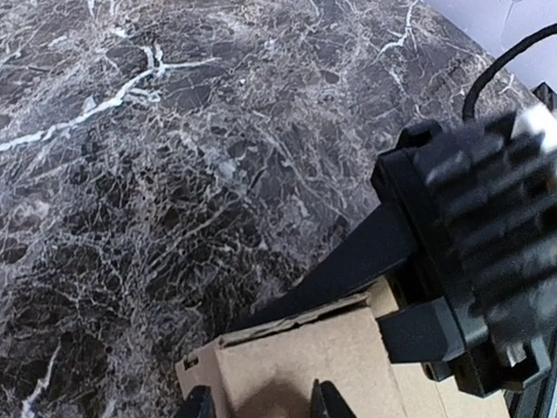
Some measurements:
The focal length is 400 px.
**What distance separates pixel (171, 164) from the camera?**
8.9 inches.

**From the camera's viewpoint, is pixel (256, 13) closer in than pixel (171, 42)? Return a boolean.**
False

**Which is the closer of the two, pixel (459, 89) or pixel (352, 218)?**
Pixel (352, 218).

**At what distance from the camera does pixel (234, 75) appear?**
10.9 inches.

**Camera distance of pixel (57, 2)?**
10.0 inches.

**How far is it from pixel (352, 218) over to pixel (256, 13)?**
7.9 inches.

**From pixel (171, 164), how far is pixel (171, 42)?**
4.3 inches.

